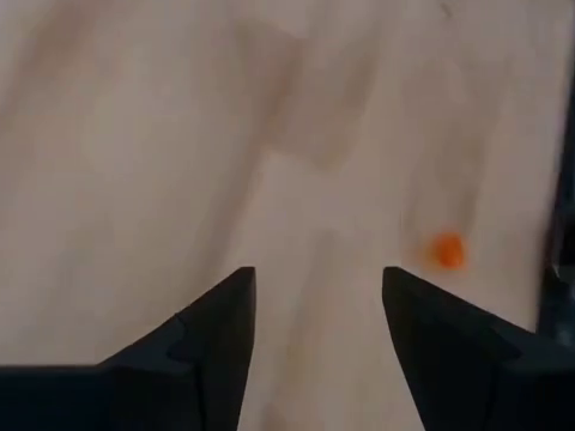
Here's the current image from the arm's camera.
Is the gripper lined up with the trinket @ 449,249 to within 5 cm?
[A] No
[B] Yes
-> A
if the hand moves 9.9 cm straight ahead, does it still fall short of the trinket @ 449,249
[A] No
[B] Yes
-> B
